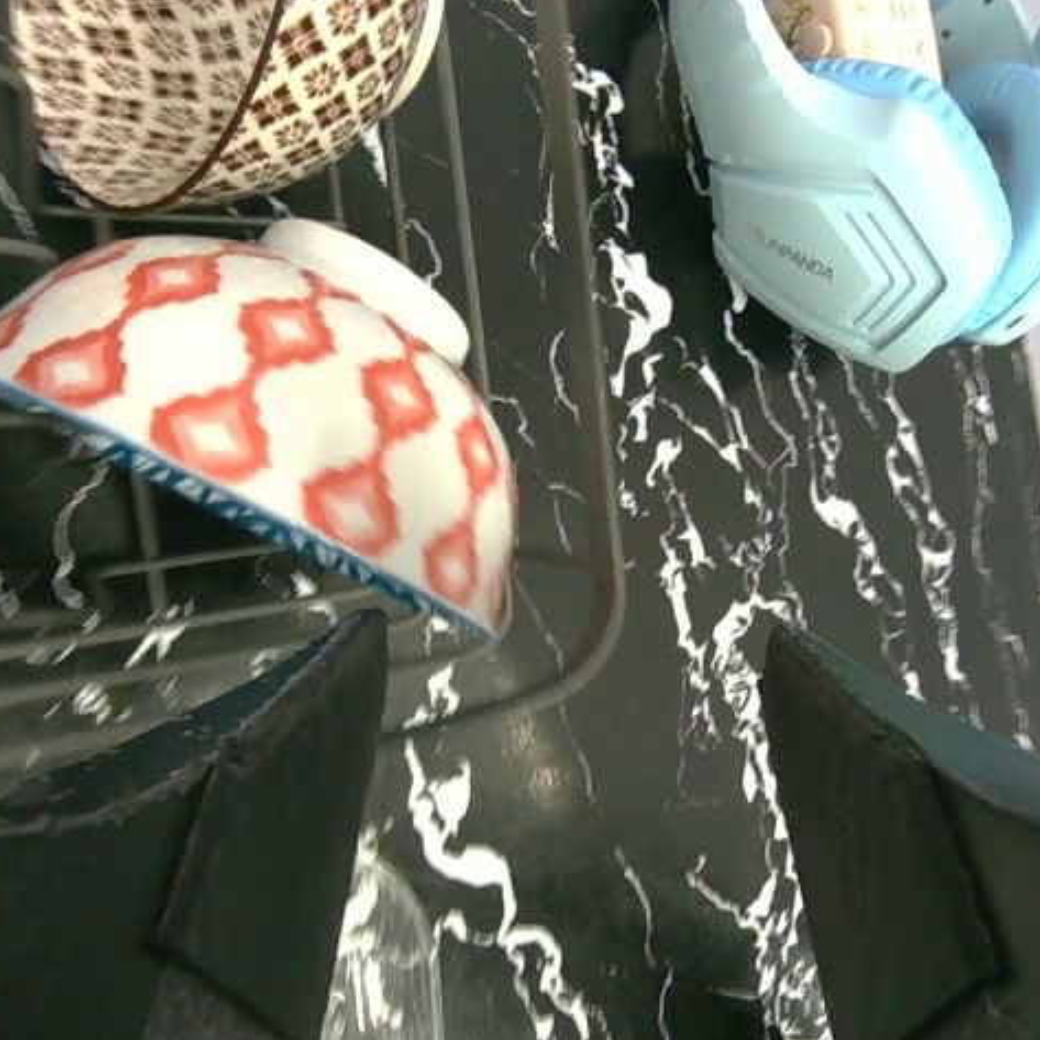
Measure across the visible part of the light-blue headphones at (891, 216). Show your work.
Actual size ≈ 10.6 cm
Edge pixels: (891, 67), (891, 370)
Size in pixels = 370 − 67 = 303 px
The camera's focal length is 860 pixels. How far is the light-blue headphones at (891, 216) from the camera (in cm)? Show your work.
Distance from the camera = focal length × actual size / size in pixels = 860 × 10.6 / 303 = 30.1 cm
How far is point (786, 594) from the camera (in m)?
0.38
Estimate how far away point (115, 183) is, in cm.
19.3
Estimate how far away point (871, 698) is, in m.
0.11
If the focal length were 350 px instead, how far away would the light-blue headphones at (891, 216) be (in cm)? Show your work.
Distance from the camera = focal length × actual size / size in pixels = 350 × 10.6 / 303 = 12.2 cm
